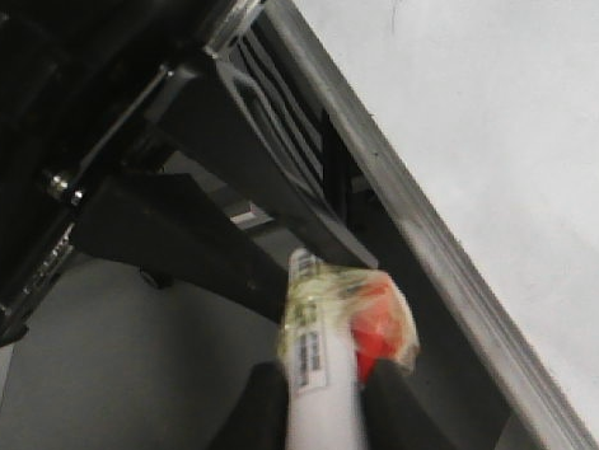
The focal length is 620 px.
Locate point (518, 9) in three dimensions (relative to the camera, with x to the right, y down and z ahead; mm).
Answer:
(99, -97, 281)

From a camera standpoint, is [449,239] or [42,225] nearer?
[42,225]

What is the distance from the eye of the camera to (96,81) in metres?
0.153

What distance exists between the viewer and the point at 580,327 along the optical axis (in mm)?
232

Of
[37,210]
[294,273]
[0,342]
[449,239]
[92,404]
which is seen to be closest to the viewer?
[294,273]

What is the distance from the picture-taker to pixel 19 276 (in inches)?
7.24

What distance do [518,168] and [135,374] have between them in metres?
1.120

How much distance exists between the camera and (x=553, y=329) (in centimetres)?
24.0

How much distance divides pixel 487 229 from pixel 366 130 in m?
0.099

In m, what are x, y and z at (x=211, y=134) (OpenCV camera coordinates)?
(-0.022, -0.023, 0.161)

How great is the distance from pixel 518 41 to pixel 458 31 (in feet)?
0.121

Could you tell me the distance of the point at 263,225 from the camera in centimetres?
17.4

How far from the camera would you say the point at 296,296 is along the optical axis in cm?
13.3

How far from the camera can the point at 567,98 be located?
0.254 metres

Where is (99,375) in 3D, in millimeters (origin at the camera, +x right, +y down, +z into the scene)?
(-396, 300, 1260)

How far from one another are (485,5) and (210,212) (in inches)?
7.68

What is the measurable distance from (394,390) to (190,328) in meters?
1.250

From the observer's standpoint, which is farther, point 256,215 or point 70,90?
point 256,215

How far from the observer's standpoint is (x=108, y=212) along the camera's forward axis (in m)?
0.165

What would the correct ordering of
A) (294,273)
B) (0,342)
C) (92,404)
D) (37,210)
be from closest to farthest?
1. (294,273)
2. (37,210)
3. (0,342)
4. (92,404)

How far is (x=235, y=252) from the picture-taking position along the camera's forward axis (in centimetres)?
16.9

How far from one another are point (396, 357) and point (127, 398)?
119.7 centimetres

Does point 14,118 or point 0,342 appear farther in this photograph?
point 0,342
